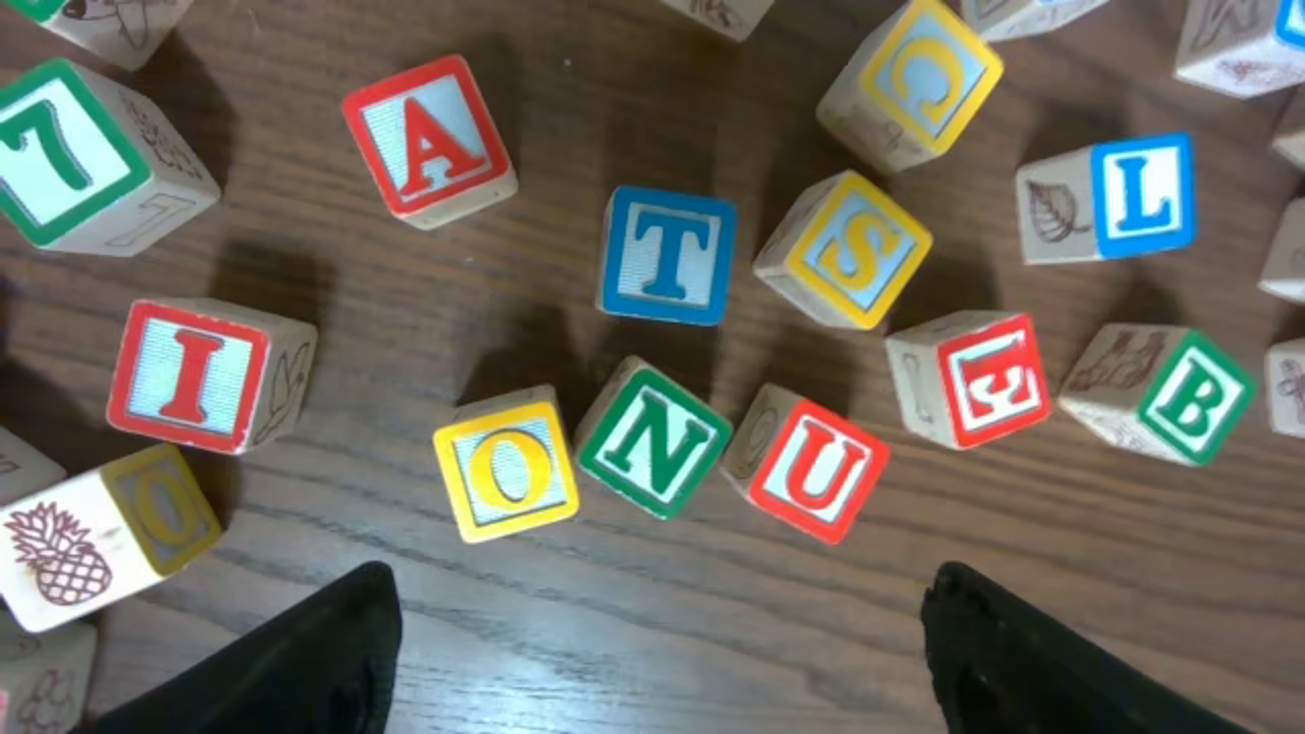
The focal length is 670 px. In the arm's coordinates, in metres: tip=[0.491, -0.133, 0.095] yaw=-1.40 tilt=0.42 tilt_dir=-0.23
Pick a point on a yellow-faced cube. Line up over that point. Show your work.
Yellow-faced cube: at (500, 447)
Going straight down, the gripper lands at: (605, 484)
Offset right in the image: about -0.025 m
Offset up in the image: about 0.009 m
Image right, in the arm's axes = (cos(yaw), sin(yaw)) = (cos(-1.40), sin(-1.40)) = (0.170, -0.985)
Image up, in the arm's axes = (-sin(yaw), cos(yaw)) = (0.985, 0.170)
Move = offset right * image right + offset up * image up = -0.025 * (0.170, -0.985) + 0.009 * (0.985, 0.170) = (0.005, 0.026) m
Goal = tip + move = (0.491, -0.133) + (0.005, 0.026) = (0.496, -0.107) m
Distance to move = sqrt(0.005^2 + 0.026^2) = 0.026 m
Lined up before the move (within 0.02 m)? 0.026 >= 0.02, so no
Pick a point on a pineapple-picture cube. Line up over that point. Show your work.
Pineapple-picture cube: at (102, 533)
Going straight down, the gripper lands at: (605, 484)
Offset right in the image: about -0.112 m
Offset up in the image: about -0.009 m
Image right, in the arm's axes = (cos(yaw), sin(yaw)) = (cos(-1.40), sin(-1.40)) = (0.170, -0.985)
Image up, in the arm's axes = (-sin(yaw), cos(yaw)) = (0.985, 0.170)
Move = offset right * image right + offset up * image up = -0.112 * (0.170, -0.985) + (-0.009) * (0.985, 0.170) = (-0.028, 0.109) m
Goal = tip + move = (0.491, -0.133) + (-0.028, 0.109) = (0.463, -0.024) m
Distance to move = sqrt((-0.028)^2 + 0.109^2) = 0.113 m
Lined up before the move (within 0.02 m)? 0.113 >= 0.02, so no
